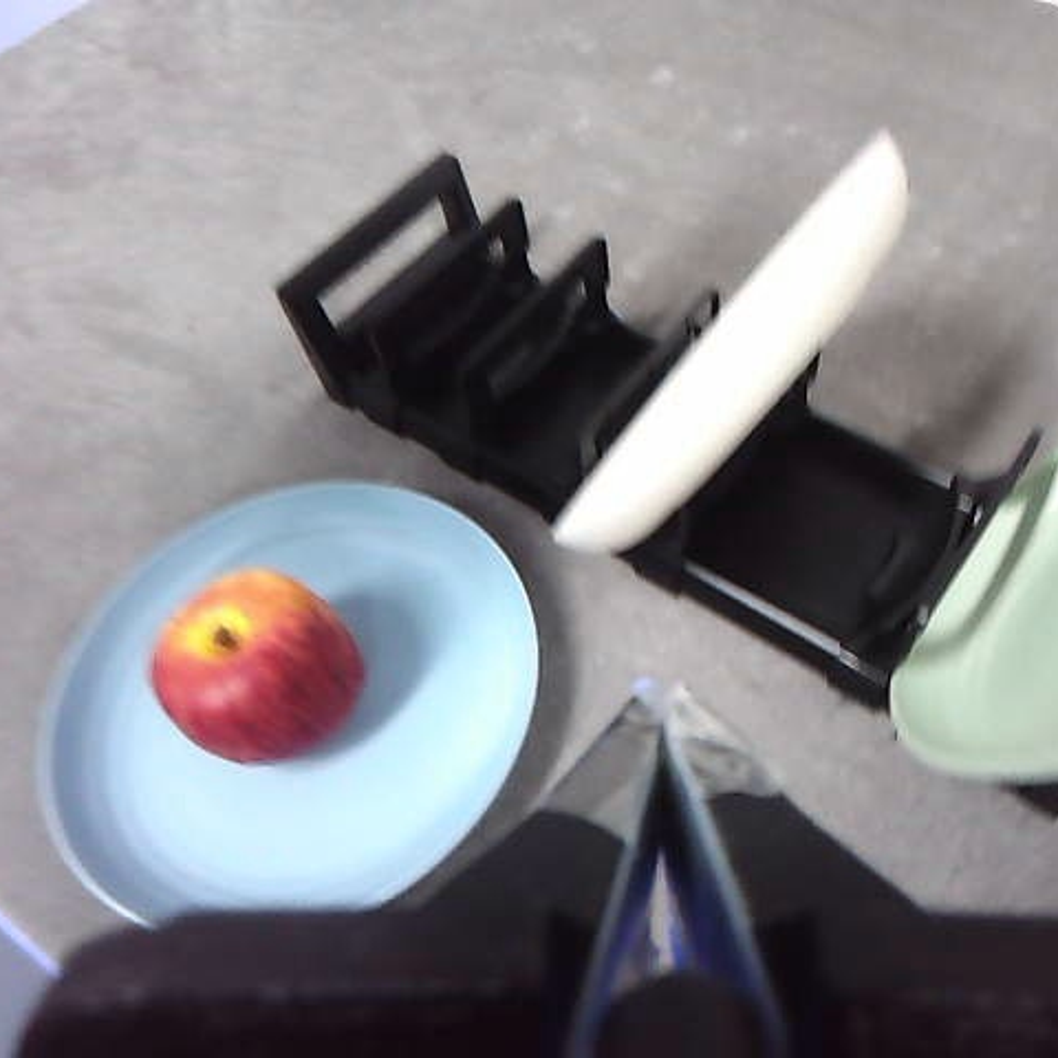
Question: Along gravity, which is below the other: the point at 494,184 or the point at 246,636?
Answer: The point at 494,184.

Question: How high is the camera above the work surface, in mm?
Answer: Approximately 393 mm.

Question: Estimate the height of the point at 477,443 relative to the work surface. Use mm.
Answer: Approximately 21 mm.

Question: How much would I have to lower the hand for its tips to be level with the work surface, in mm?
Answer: Approximately 267 mm.

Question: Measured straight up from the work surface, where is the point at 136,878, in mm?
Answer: Approximately 17 mm.

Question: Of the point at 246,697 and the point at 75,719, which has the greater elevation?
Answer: The point at 246,697.

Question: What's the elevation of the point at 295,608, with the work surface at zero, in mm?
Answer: Approximately 64 mm.

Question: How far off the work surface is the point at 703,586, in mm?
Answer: Approximately 16 mm.

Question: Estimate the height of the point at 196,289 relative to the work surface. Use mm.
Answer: Approximately 0 mm.

